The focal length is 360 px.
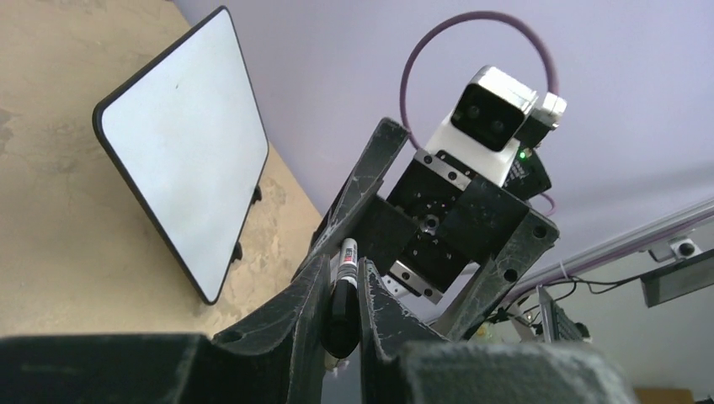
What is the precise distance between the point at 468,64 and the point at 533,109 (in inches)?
22.56

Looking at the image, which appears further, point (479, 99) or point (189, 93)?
point (189, 93)

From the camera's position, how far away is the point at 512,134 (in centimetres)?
22.8

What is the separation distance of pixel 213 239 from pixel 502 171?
412 millimetres

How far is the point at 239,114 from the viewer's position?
644 mm

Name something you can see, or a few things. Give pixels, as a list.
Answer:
- marker (347, 252)

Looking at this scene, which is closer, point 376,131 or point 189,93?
point 376,131

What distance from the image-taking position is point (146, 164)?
373 mm

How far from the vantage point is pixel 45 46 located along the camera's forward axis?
0.515m

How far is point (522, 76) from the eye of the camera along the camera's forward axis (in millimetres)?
715

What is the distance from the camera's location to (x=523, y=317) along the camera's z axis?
80.3cm

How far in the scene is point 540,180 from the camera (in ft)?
0.972

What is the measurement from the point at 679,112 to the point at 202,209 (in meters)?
0.837

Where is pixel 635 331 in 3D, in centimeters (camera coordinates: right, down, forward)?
(102.9, 47.5, 134.9)

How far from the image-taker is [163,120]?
40.9cm

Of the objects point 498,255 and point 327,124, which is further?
point 327,124

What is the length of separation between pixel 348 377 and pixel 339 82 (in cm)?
62.1

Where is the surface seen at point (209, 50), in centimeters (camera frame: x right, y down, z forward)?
(-22.9, -23.2, 53.7)
